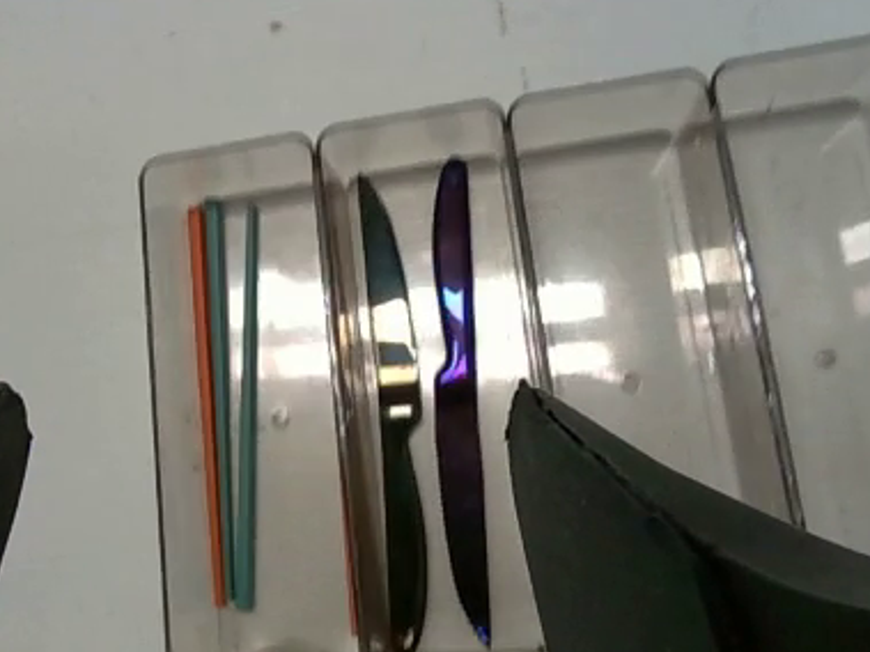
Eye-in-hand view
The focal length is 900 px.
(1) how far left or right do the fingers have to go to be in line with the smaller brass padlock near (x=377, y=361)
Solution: I'd need a view that shows the smaller brass padlock, and this one doesn't.
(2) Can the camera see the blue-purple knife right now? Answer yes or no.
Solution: yes
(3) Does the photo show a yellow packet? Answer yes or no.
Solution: no
